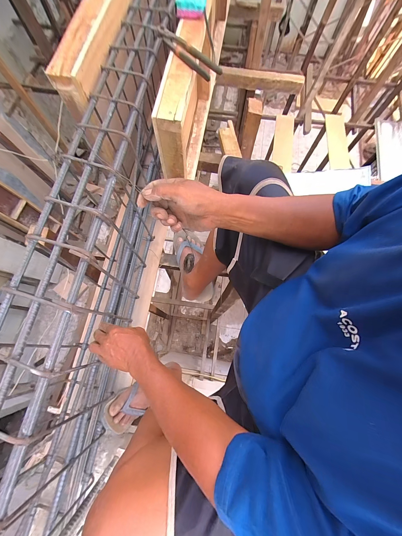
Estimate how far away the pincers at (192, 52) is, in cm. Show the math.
Opposite edges: (157, 27), (220, 75)
True size: about 20.4 cm
Apparent size = sqrt((220 - 157)^2 + (75 - 27)^2) = 79 px
Focal length: about 210 px
Depth = focal length * true size / apparent size = 210 * 20.4 / 79 = 54.2 cm
